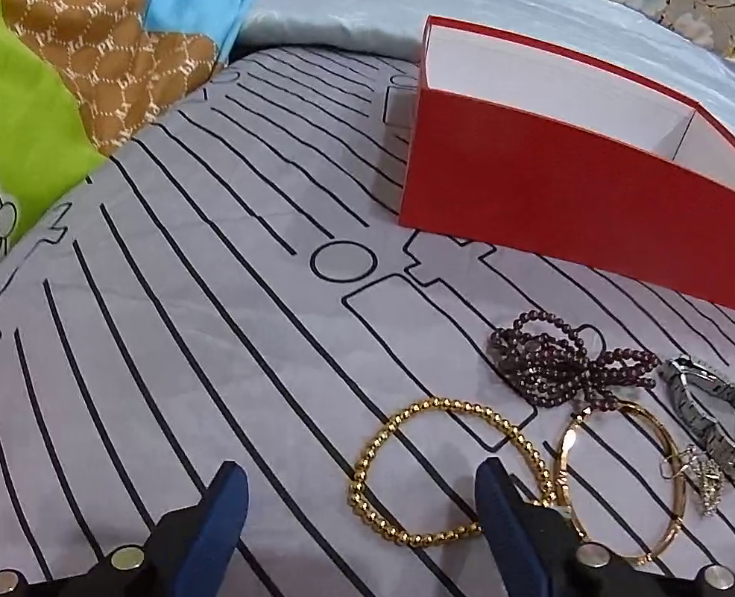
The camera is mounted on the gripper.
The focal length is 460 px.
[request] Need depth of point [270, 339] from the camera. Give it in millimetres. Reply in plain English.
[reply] Point [270, 339] appears at a camera distance of 151 mm.
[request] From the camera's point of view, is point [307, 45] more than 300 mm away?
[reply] yes
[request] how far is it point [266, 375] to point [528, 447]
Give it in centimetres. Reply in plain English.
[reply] As the crow flies, point [266, 375] to point [528, 447] is 8.5 cm.
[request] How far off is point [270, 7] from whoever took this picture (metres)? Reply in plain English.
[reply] The range from the camera to point [270, 7] is 0.374 m.
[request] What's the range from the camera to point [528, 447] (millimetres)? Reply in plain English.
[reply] Looking through the camera, point [528, 447] is about 130 mm away.
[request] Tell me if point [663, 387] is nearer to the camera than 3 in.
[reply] no
